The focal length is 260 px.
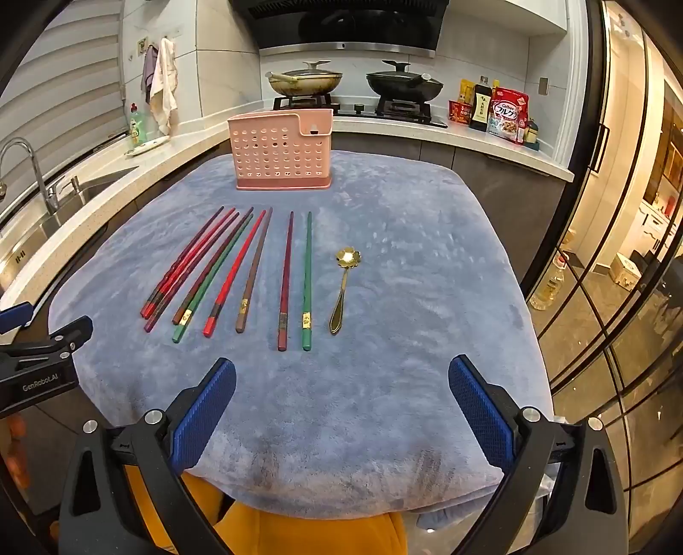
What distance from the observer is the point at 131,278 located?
0.283m

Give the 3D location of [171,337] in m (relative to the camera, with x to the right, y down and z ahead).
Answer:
(-0.172, 0.051, 0.222)

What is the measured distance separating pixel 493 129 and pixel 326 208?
1.002 metres

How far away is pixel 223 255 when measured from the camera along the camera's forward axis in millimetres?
314

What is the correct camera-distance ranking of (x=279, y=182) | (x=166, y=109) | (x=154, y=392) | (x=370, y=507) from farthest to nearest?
(x=166, y=109) → (x=279, y=182) → (x=154, y=392) → (x=370, y=507)

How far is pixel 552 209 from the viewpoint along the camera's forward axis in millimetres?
809

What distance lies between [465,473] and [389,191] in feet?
1.476

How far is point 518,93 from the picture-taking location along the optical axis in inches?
27.72

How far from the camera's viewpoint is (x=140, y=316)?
0.242 metres

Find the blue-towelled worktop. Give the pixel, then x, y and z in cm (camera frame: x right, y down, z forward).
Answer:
[384,405], at (3.3, 9.5, 19.6)

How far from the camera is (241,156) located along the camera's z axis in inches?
16.46

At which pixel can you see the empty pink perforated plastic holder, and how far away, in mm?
(280, 155), 414 mm

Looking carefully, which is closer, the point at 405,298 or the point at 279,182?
the point at 405,298

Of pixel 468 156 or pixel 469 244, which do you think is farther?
pixel 468 156

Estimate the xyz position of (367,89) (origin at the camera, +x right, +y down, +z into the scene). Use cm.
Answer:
(12.7, -102.1, 109.1)

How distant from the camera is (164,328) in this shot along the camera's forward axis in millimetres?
234

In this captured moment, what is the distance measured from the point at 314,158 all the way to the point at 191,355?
0.369m

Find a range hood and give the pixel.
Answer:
(341, 25)

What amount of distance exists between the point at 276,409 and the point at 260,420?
0.055ft

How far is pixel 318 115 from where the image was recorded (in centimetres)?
40.9
